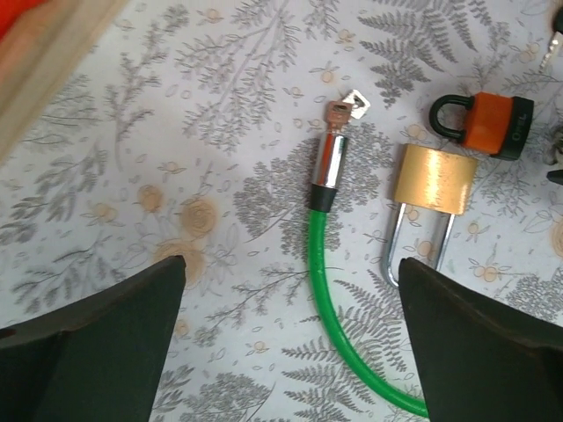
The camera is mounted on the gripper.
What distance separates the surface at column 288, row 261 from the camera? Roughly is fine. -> 30cm
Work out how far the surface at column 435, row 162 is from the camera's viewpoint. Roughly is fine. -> 28cm
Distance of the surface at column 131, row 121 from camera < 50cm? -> Yes
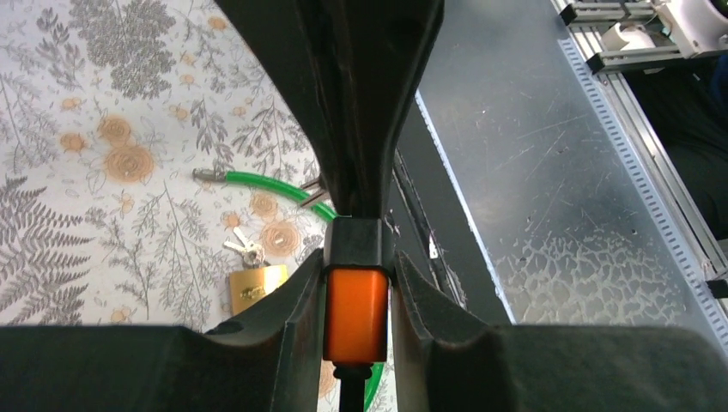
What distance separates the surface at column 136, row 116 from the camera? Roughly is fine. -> 39cm
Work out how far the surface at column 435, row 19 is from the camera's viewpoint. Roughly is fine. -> 7cm
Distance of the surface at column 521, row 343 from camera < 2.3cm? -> No
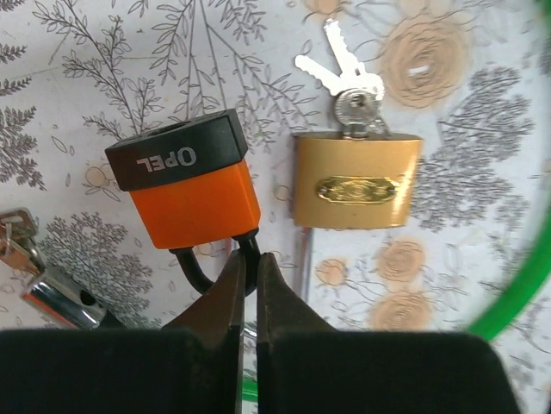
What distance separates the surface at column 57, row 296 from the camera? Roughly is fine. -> 19cm
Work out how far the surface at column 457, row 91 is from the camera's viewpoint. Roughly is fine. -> 18cm
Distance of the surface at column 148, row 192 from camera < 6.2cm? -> No
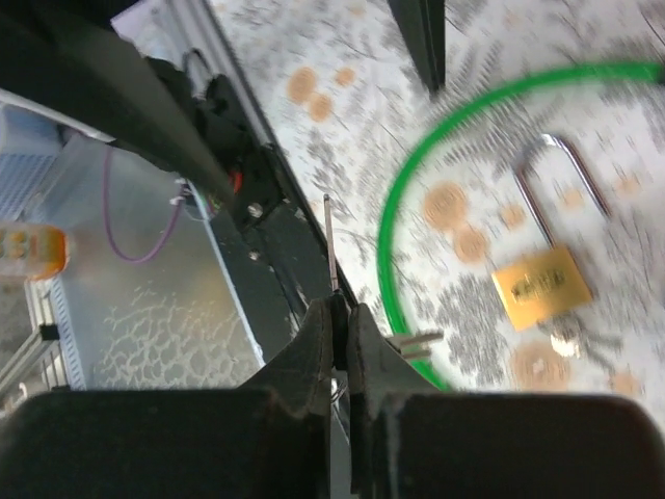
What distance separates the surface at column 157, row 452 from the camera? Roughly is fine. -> 3cm
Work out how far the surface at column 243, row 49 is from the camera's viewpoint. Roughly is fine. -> 54cm
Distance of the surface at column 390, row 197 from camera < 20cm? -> No
